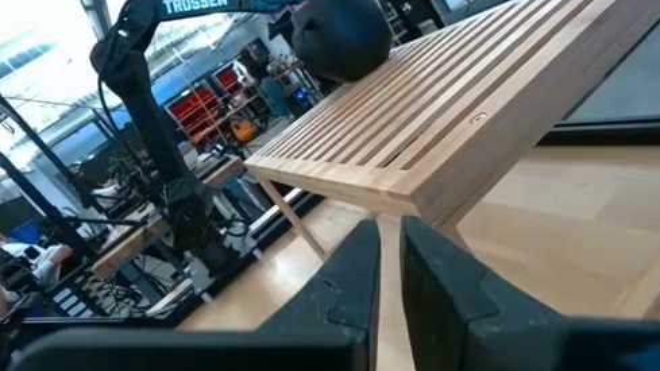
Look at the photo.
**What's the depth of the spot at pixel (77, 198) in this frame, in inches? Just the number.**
109.1

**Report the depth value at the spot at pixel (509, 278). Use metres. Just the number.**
0.351

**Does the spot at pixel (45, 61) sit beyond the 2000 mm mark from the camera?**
Yep.

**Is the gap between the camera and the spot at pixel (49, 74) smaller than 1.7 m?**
Nope.

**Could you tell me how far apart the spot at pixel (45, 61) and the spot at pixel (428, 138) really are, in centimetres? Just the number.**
472.7

